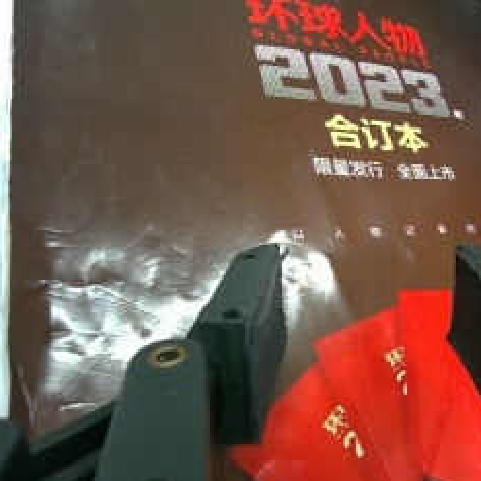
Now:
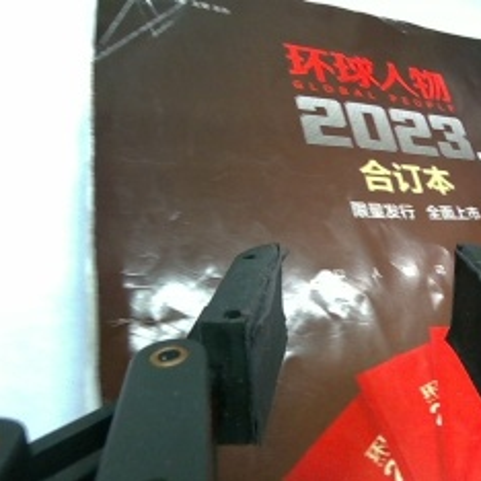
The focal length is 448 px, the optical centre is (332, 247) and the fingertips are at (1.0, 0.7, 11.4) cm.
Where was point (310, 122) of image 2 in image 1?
[269, 73]
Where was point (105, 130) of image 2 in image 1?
[29, 72]
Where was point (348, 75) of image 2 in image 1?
[314, 24]
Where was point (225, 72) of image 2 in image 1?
[173, 17]
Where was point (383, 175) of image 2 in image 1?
[349, 131]
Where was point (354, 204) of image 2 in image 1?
[317, 160]
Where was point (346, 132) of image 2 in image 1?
[310, 85]
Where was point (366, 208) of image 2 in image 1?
[330, 165]
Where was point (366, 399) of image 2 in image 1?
[325, 367]
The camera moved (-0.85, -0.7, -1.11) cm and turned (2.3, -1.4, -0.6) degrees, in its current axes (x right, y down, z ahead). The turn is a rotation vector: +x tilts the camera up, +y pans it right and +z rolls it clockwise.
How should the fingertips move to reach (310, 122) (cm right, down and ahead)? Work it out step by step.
Same point in image 1: (269, 73)
Lens distortion: small
Corrected for the turn = (269, 73) rotated by (-2.3, 1.4, 0.6) degrees = (283, 93)
Parallax in y = 93 − 122 = -29 px
Pixels from centre = 93 − 247 = -154 px
Depth = (focal length × move down − pixels from centre × move ahead) / parallax = (448 × (-0.7) − (-154) × (-1.11)) / (-29) = (-313.6 − 170.94) / (-29) = -484.54 / (-29) = 16.7 cm
Right of the camera = (x − centre x) × depth / focal length = (310 − 332) × 16.7 / 448 = -0.8 cm
Down from the camera = (y − centre y) × depth / focal length = (122 − 247) × 16.7 / 448 = -4.7 cm
From the fingertips = (right, down, depth) − fingertips = (-0.8, -4.7, 16.7) − (1.0, 0.7, 11.4) = (-1.8, -5.4, 5.3) cm
Between the fingers? no
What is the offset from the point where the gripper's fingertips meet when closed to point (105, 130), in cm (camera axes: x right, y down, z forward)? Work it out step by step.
Same point in image 1: (29, 72)
Lens distortion: small
Corrected for the turn = (29, 72) rotated by (-2.3, 1.4, 0.6) degrees = (51, 92)
Parallax in x = 51 − 105 = -54 px
Pixels from centre = 51 − 332 = -281 px
Depth = (focal length × move right − pixels from centre × move ahead) / parallax = (448 × (-0.85) − (-281) × (-1.11)) / (-54) = (-380.8 − 311.91) / (-54) = -692.71 / (-54) = 12.8 cm
Right of the camera = (x − centre x) × depth / focal length = (105 − 332) × 12.8 / 448 = -6.5 cm
Down from the camera = (y − centre y) × depth / focal length = (130 − 247) × 12.8 / 448 = -3.3 cm
From the fingertips = (right, down, depth) − fingertips = (-6.5, -3.3, 12.8) − (1.0, 0.7, 11.4) = (-7.5, -4.0, 1.4) cm
Between the fingers? no
